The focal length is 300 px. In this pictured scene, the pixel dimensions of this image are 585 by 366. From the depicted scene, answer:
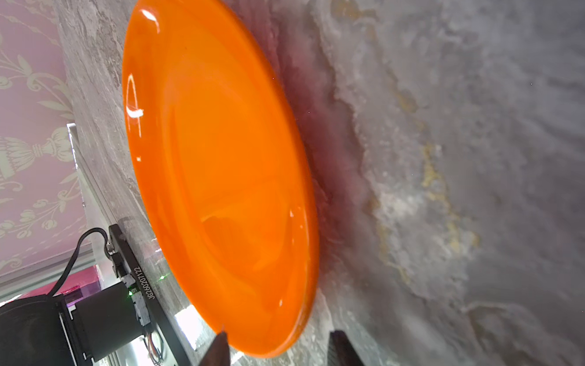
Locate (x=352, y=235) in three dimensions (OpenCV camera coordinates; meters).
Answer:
(0.019, 0.016, 0.096)

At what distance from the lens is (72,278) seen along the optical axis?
24.91 inches

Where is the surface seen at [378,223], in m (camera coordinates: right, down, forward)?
(0.025, 0.011, 0.088)

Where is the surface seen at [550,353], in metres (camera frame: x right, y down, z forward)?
(0.054, 0.034, 0.066)

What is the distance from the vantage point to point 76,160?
49.5 centimetres

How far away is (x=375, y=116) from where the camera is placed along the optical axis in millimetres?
79

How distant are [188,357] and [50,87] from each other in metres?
0.42

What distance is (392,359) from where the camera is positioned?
0.10 metres

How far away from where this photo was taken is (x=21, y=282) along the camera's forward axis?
0.55m

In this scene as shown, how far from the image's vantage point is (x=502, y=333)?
2.81 inches

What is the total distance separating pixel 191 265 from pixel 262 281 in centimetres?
6.1

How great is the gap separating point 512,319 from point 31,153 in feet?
2.02

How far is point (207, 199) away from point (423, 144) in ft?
0.36

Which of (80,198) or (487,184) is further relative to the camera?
(80,198)

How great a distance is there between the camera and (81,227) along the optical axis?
60.0cm

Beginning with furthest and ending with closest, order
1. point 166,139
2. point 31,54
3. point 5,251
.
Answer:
point 5,251 > point 31,54 > point 166,139

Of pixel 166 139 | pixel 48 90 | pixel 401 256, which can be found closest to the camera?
pixel 401 256

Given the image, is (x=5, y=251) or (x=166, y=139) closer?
(x=166, y=139)

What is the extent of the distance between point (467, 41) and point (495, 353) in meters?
0.07

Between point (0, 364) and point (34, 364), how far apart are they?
2.5 cm

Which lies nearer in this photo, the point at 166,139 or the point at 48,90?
the point at 166,139

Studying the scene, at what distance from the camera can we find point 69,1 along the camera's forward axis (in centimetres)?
26.7

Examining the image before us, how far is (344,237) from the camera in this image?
0.10 meters
